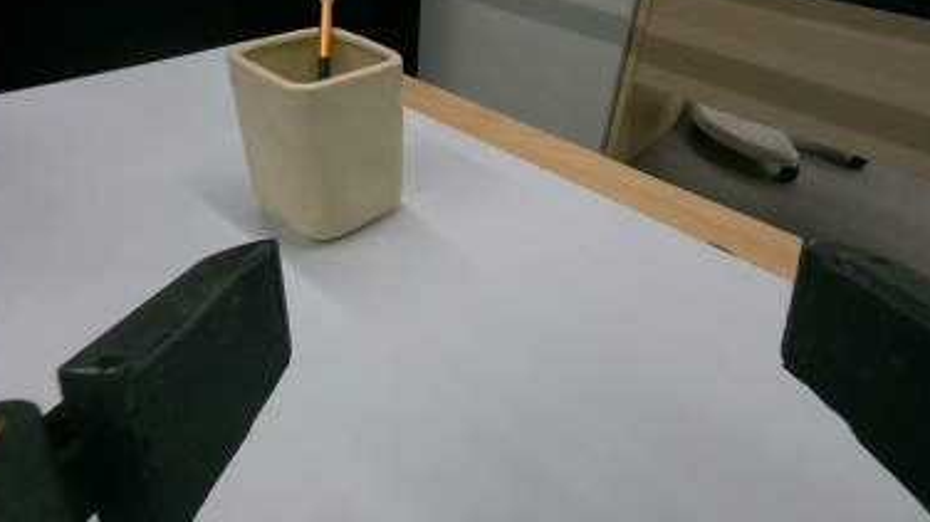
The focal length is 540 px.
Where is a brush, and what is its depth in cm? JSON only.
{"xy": [325, 23], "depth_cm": 33.4}
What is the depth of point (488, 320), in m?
0.30
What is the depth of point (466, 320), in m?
0.30
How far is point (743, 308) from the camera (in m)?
0.33
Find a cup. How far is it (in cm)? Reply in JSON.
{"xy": [317, 129], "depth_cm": 28.8}
